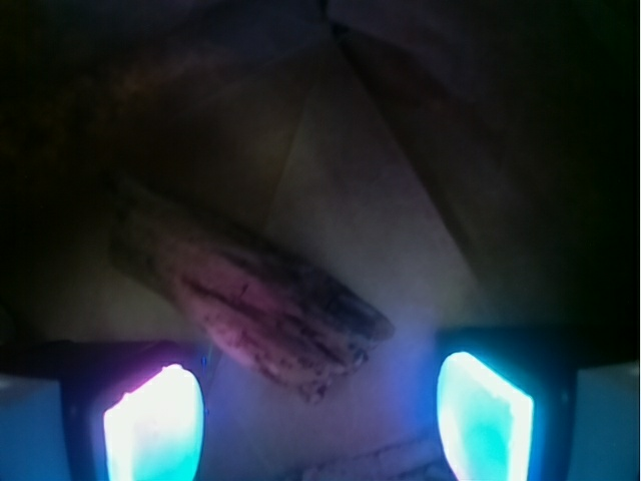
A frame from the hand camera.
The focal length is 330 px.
What distance separates the spot at 117,105 from the camera? Tell me briefly.
Somewhere near 9.6cm.
What distance separates the spot at 193,130 from the camera? Tell me briefly.
Somewhere near 9.7cm.
What distance separates the spot at 177,155 from the camera? Tell me briefly.
Somewhere near 9.6cm.
What distance separates the spot at 177,258 from the camera? Tell me briefly.
Somewhere near 9.0cm.
What distance separates the spot at 105,137 from the camera? Tell me briefly.
Somewhere near 9.6cm.
What distance separates the spot at 146,154 from the camera? Tell me briefly.
Somewhere near 9.6cm.
From where this photo was taken, how far away is the spot at 97,139? Tell me briefly.
Somewhere near 9.5cm.
how far between the spot at 177,258 and the spot at 97,139
Tell me briefly.
About 4.5cm, straight-line.
